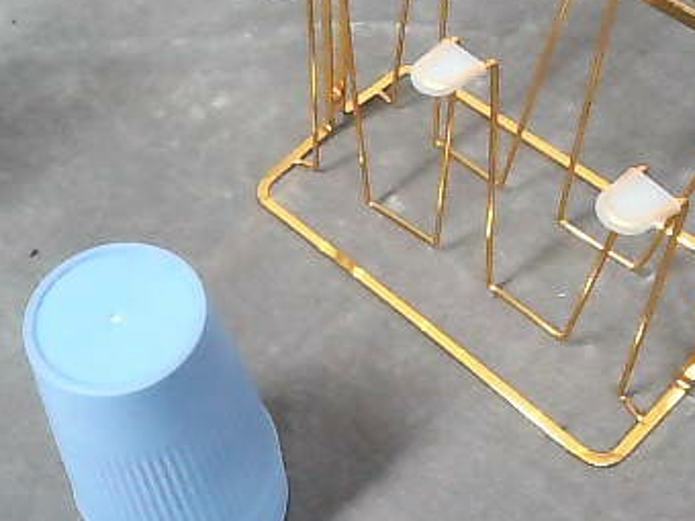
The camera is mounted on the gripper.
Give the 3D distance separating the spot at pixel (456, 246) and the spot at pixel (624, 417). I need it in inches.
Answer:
4.6 in
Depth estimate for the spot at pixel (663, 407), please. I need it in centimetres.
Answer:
41.0 cm
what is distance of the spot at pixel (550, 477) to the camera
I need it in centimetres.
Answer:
39.5 cm
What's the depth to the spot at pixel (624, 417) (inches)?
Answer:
16.2 in
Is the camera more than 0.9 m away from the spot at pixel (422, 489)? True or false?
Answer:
False
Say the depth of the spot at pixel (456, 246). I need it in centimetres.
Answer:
46.8 cm
